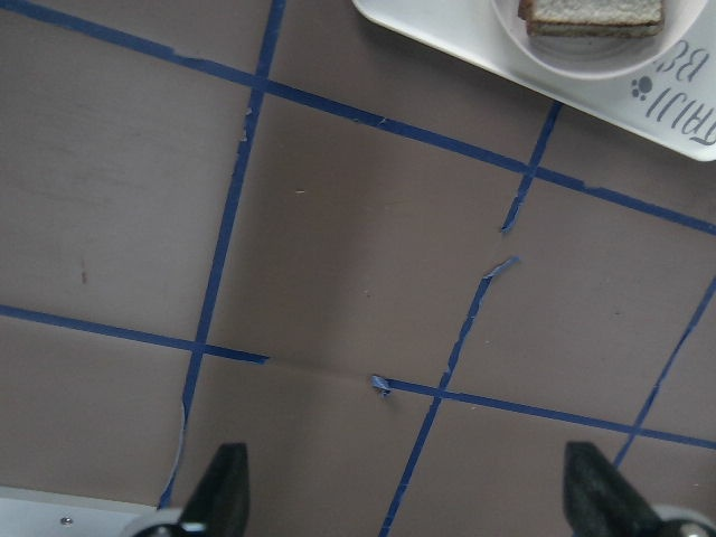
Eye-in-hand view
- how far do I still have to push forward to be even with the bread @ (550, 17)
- 24.3 cm ahead.
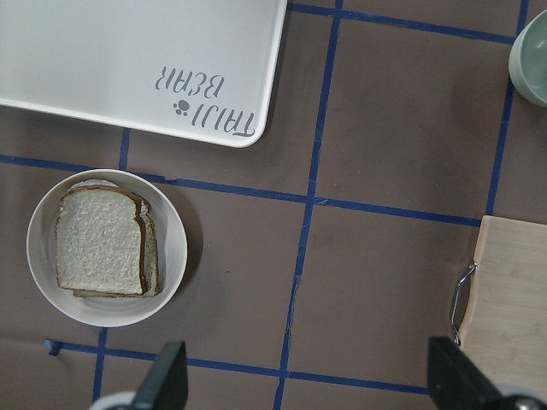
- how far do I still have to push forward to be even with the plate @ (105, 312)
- 33.9 cm ahead.
